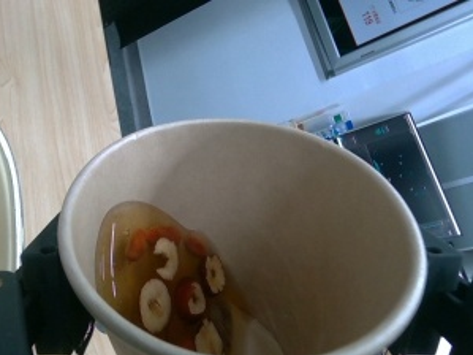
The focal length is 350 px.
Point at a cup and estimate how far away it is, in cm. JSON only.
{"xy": [239, 254], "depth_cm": 12.8}
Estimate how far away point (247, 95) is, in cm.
149.7
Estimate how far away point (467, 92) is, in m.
1.491
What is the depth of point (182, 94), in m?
1.639
